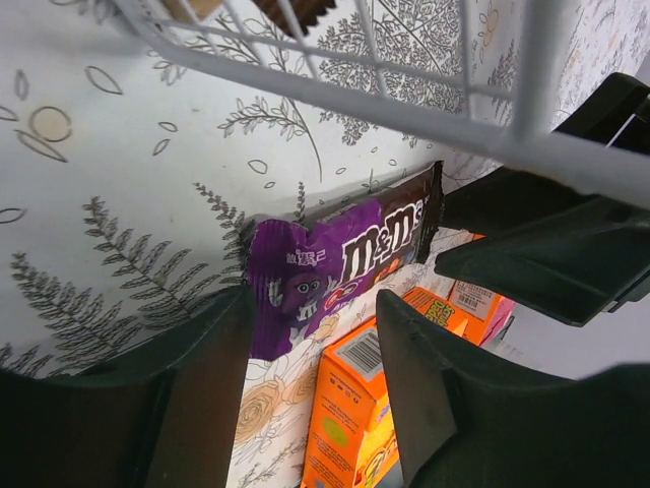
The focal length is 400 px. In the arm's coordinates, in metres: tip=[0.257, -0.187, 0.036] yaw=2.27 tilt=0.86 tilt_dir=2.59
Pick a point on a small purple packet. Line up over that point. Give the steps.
Small purple packet: pixel (306, 273)
Spot straight below the gripper: (313, 295)
Offset right in the image ≈ -0.003 m
Offset up in the image ≈ 0.012 m
Image right, in the arm's axes = (cos(yaw), sin(yaw)) = (cos(2.27), sin(2.27)) = (-0.644, 0.765)
Image up, in the arm's axes = (-sin(yaw), cos(yaw)) = (-0.765, -0.644)
Move = offset right × image right + offset up × image up = -0.003 × (-0.644, 0.765) + 0.012 × (-0.765, -0.644) = (-0.007, -0.010) m
Target = tip + move = (0.257, -0.187) + (-0.007, -0.010) = (0.250, -0.197) m
Length of the move = √((-0.007)² + (-0.010)²) = 0.012 m
Lined up before the move (within 0.02 m)? 0.012 < 0.02, so yes
